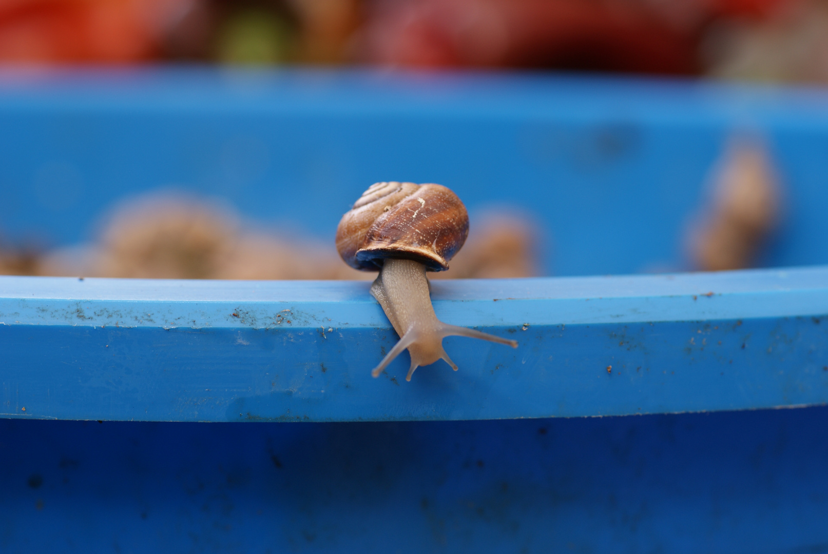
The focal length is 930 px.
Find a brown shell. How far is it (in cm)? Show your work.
Position in the image: (402, 225)
Edge pixels: (336, 234), (467, 217)
Span in the image = √((467 - 336)² + (234 - 217)²) = 132 px
Actual span ≈ 2.5 cm
Depth = focal length × actual span / span in the image = 930 × 2.5 / 132 = 17.6 cm
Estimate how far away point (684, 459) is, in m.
0.175
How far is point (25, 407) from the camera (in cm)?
16.0
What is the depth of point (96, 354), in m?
0.160
